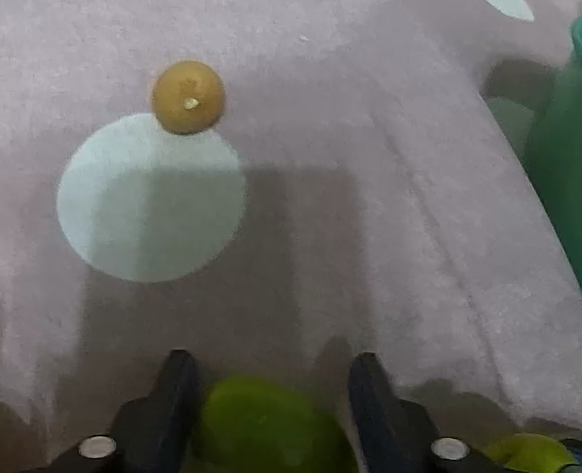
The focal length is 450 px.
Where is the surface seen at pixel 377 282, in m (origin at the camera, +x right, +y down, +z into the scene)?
(0.028, 0.015, 0.143)

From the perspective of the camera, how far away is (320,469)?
91mm

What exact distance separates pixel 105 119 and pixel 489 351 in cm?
16.3

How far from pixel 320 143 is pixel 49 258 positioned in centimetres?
10.6

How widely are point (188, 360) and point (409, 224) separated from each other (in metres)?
0.086

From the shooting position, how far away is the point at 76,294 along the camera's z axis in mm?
128

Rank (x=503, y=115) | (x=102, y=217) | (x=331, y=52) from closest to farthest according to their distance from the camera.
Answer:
(x=102, y=217) < (x=331, y=52) < (x=503, y=115)

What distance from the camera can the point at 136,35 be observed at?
166mm

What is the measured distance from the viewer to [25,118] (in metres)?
0.149

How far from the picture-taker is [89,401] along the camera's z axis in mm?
113

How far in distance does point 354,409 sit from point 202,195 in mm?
88

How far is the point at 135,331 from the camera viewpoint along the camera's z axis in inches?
4.99

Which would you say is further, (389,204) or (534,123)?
(534,123)

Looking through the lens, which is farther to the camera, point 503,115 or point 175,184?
point 503,115

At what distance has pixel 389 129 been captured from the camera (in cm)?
16.5

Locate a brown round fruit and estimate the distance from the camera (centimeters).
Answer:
[188, 97], 15.0 centimeters

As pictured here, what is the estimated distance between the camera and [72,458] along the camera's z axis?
2.71 inches

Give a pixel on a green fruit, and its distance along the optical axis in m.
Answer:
(271, 446), 0.090 m

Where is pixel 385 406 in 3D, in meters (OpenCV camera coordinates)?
(0.021, 0.038, 0.092)
